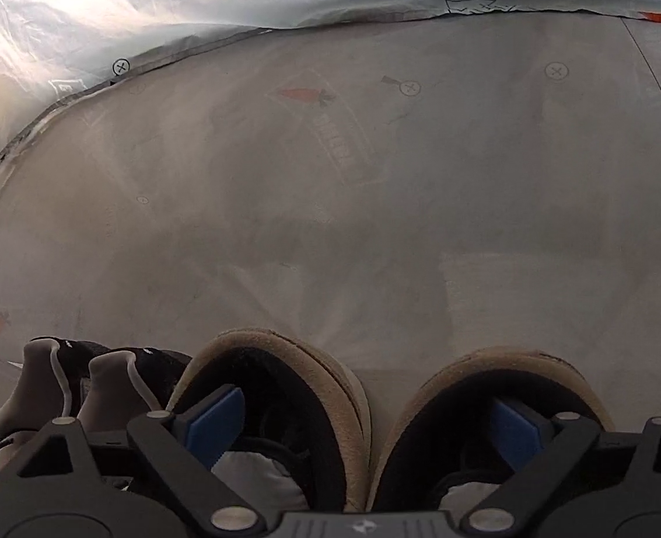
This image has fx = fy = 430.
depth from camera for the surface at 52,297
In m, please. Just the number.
0.360

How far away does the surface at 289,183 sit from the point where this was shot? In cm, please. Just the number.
32.7

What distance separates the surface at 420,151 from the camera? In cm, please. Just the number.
30.2

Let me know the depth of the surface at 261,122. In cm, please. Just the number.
37.8

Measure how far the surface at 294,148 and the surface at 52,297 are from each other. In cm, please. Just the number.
27.2

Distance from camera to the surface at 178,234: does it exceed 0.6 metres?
no

